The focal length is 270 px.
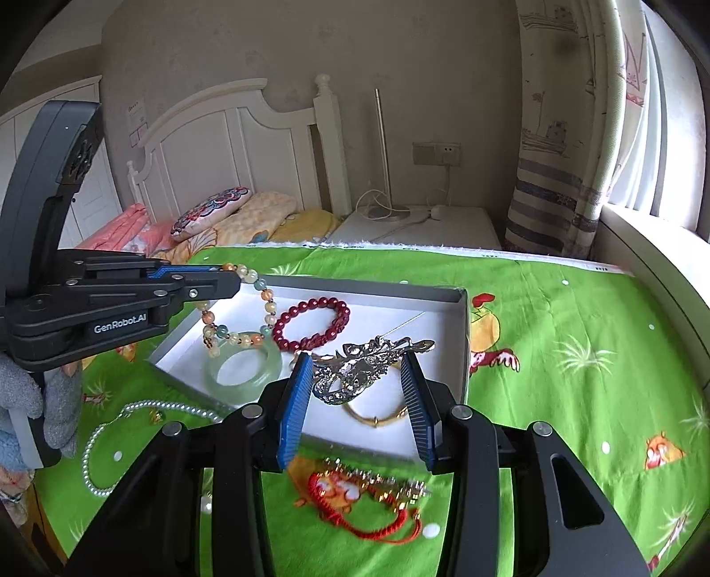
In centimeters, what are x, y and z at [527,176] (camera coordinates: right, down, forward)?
(44.9, -30.7, 56.9)

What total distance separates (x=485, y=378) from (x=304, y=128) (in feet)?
3.41

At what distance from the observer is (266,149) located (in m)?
0.99

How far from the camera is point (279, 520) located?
0.413 feet

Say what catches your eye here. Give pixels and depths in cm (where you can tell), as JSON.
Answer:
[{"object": "headboard", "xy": [222, 147], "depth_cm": 102.0}, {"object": "pearl necklace", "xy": [85, 455]}, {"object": "silver ornate hairpin", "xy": [364, 369]}, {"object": "green cloth", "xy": [577, 355], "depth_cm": 19.2}, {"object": "white nightstand", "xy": [422, 227], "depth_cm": 81.5}, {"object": "jade bangle", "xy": [243, 372]}]

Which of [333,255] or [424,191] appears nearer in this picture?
[333,255]

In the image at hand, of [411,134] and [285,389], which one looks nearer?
[285,389]

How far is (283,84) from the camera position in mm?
831

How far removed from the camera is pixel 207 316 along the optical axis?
170mm

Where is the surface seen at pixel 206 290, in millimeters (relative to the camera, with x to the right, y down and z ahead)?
(-89, -2, 145)

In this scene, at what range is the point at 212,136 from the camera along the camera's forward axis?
1.00 meters

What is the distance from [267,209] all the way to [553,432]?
3.460 ft

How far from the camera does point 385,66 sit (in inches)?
28.07

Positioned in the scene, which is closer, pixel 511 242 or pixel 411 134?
pixel 511 242

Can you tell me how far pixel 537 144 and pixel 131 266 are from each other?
0.80 m

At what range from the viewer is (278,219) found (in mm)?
972

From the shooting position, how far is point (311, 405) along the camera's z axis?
202 millimetres

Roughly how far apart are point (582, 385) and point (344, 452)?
20.3 centimetres
